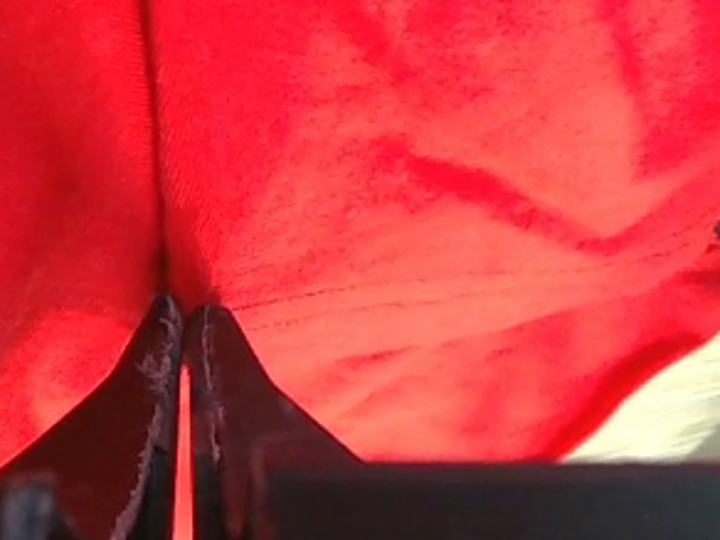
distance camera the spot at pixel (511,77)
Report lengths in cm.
Roughly 14.3 cm.
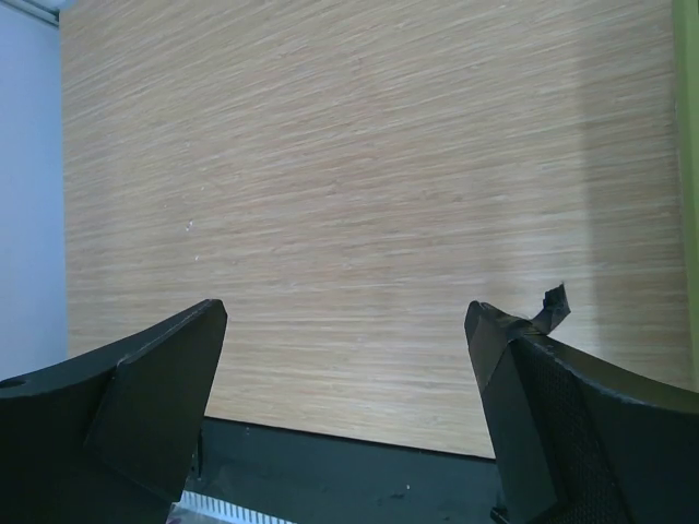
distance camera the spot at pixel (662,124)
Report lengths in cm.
Roughly 33.2 cm.
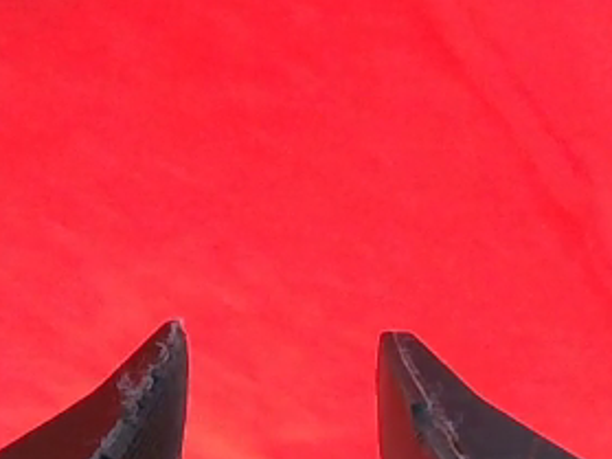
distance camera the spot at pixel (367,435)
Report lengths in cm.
Roughly 25.6 cm.
